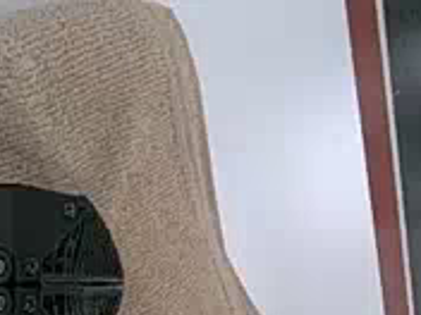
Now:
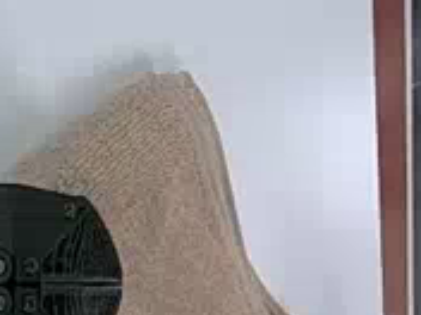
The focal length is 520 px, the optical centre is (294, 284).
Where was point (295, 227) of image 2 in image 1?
[273, 162]
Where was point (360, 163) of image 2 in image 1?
[342, 101]
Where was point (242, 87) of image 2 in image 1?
out of view
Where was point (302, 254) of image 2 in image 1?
[285, 195]
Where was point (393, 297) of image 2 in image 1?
[393, 308]
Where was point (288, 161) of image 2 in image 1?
[258, 81]
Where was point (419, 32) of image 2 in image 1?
[395, 43]
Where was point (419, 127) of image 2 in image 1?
[404, 137]
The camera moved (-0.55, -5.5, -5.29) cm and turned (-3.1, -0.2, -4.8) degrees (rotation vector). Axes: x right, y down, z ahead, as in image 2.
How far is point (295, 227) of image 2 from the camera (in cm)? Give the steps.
Match in image 1: (273, 162)
Lens distortion: small
Without the rotation = (273, 162) rotated by (3.1, 0.2, 4.8) degrees = (286, 131)
Parallax in y = 131 - 227 = -96 px
Pixels from centre = 131 - 284 = -153 px
Depth = (focal length · move down - pixels from centre · move ahead) / parallax = (520 · (-5.5) - (-153) · (-5.29)) / (-96) = (-2860 - 809.37) / (-96) = -3669.37 / (-96) = 38.2 cm
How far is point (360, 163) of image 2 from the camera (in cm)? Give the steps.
Match in image 1: (342, 101)
Lens distortion: small
Without the rotation = (342, 101) rotated by (3.1, 0.2, 4.8) degrees = (362, 74)
Parallax in y = 74 - 163 = -89 px
Pixels from centre = 74 - 284 = -210 px
Depth = (focal length · move down - pixels from centre · move ahead) / parallax = (520 · (-5.5) - (-210) · (-5.29)) / (-89) = (-2860 - 1110.9) / (-89) = -3970.9 / (-89) = 44.6 cm
